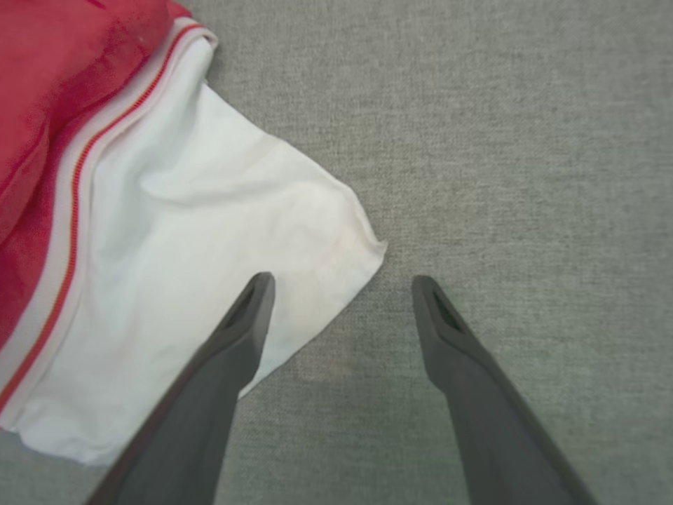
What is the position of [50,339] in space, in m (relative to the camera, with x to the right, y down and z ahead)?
(-0.100, 0.030, 0.116)

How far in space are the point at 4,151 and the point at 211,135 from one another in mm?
61

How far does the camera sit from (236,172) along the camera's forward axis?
0.387ft

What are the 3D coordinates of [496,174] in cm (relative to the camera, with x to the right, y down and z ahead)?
(5.1, -2.5, 11.1)

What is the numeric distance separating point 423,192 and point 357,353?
0.187 feet

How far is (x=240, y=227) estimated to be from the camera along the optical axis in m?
0.12

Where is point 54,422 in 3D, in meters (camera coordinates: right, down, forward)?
(-0.095, 0.057, 0.110)

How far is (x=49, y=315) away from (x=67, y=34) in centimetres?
9.2

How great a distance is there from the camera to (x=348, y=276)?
0.11 meters

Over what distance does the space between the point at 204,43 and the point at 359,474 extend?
155mm

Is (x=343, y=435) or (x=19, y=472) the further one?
(x=19, y=472)

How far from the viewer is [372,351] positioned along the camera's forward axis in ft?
0.37

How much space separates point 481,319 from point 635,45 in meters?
0.10

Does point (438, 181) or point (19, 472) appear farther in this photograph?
point (19, 472)

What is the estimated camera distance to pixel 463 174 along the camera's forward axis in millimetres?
112

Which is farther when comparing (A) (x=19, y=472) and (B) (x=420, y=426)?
(A) (x=19, y=472)

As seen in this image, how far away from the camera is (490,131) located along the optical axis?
0.11 m

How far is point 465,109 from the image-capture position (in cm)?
11.4

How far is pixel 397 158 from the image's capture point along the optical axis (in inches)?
4.55

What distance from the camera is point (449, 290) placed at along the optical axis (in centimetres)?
11.0

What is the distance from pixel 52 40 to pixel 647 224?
7.45 inches
